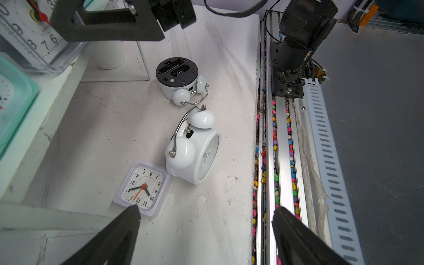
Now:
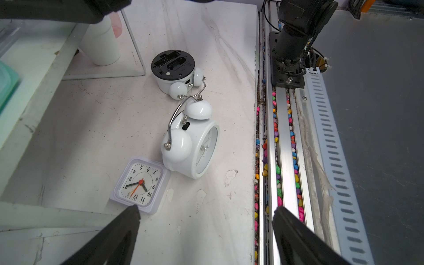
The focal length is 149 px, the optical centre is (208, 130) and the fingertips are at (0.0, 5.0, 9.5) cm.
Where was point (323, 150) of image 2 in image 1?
[320, 160]
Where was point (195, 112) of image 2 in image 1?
[199, 121]
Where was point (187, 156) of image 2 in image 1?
[190, 163]
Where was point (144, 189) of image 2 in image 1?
[146, 193]
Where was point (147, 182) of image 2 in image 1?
[149, 186]
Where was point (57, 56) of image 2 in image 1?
[72, 67]
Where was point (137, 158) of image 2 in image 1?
[140, 162]
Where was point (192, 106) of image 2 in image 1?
[197, 115]
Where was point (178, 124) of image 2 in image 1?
[182, 132]
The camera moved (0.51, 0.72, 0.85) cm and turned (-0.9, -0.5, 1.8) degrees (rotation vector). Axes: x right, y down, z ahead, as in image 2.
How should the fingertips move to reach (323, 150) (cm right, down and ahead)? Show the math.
In image 1: (320, 160)
Lens distortion: small
With the camera's turn undone = (320, 160) rotated by (0.9, 0.5, -1.8) degrees = (323, 154)
Shift in y = 154 - 150 = 4 px, too small to triangulate
Depth ≈ 26.8 cm
Right of the camera ≈ 20.7 cm
Down from the camera ≈ 3.4 cm
Offset = (right, down, depth) - fingertips = (20.7, 3.4, 26.8) - (0.0, 5.0, 9.5) = (20.7, -1.6, 17.3) cm
If I closed now, would that point be between the fingertips? no
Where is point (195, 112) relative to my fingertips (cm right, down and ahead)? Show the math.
In image 1: (199, 121)
Lens distortion: small
With the camera's turn undone = (199, 121) rotated by (0.9, 0.5, -1.8) degrees = (200, 119)
Shift in y = 119 - 112 = 7 px, too small to triangulate
Depth ≈ 17.9 cm
Right of the camera ≈ -1.6 cm
Down from the camera ≈ -2.0 cm
Offset = (right, down, depth) - fingertips = (-1.6, -2.0, 17.9) - (0.0, 5.0, 9.5) = (-1.6, -7.0, 8.4) cm
If I closed now, would that point be between the fingertips? no
